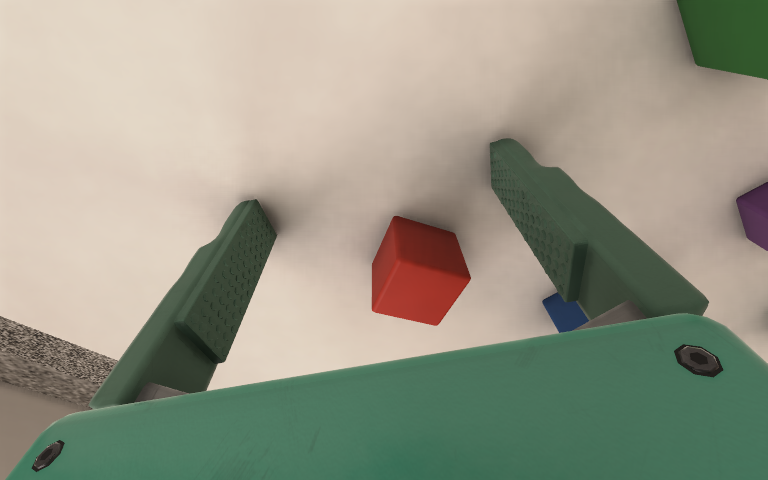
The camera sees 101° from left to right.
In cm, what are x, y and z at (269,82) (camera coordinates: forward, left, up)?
(11.7, 4.2, 5.8)

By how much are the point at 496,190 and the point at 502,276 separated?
0.063m

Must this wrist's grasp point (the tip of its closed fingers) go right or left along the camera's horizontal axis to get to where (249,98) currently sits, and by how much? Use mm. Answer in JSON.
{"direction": "left", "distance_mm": 46}

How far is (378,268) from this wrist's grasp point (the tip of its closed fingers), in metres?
0.035

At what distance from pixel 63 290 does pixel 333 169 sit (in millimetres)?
171

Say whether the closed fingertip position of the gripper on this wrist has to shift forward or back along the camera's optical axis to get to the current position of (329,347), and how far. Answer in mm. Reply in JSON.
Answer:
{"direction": "forward", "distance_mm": 69}

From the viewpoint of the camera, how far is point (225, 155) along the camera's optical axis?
13.3 centimetres

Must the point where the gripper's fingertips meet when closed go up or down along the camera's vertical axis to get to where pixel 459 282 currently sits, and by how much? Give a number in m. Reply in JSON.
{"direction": "down", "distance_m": 0.039}

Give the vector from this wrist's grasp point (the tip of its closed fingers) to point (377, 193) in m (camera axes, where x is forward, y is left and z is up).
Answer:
(0.001, -0.002, 0.000)

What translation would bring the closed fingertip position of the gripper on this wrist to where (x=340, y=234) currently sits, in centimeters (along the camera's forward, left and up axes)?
(1.4, 1.7, -1.9)

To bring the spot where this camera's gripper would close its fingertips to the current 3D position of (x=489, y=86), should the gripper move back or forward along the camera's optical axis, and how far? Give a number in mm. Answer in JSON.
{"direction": "back", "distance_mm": 25}

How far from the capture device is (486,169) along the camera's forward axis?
0.139 metres

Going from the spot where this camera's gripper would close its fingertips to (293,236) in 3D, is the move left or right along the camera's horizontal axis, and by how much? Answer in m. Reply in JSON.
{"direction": "left", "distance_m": 0.041}

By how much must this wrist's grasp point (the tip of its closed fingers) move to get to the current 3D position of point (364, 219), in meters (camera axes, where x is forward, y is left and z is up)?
(0.009, 0.005, -0.011)

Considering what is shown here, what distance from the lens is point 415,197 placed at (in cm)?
14.7

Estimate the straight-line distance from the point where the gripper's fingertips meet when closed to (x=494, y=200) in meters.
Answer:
0.057

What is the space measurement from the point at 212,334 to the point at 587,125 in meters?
0.159

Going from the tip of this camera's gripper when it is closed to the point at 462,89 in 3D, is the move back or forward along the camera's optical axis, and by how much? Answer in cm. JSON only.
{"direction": "back", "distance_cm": 2.5}

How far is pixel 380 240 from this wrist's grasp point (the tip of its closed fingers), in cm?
2.7

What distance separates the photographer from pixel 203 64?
0.369ft
